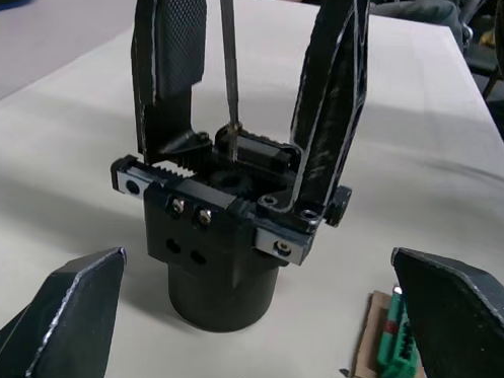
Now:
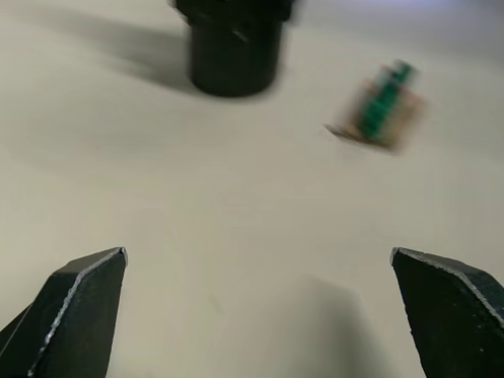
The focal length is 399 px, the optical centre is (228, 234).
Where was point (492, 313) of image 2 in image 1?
on the gripper
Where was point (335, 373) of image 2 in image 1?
out of view
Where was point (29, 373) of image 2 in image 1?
on the gripper
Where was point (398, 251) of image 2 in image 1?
on the gripper
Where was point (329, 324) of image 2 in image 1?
out of view
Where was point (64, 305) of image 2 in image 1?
on the gripper
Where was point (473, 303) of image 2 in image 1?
on the gripper
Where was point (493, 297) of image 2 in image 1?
on the gripper
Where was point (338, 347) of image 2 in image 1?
out of view
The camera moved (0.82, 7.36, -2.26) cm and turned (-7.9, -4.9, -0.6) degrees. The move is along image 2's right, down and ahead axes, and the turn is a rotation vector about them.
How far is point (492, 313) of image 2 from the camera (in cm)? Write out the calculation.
Same point in image 1: it moves with the camera, so can't triangulate
Estimated depth ≈ 6.5 cm
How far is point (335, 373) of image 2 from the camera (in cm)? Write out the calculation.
Same point in image 1: out of view, so can't triangulate
Estimated depth ≈ 10.5 cm
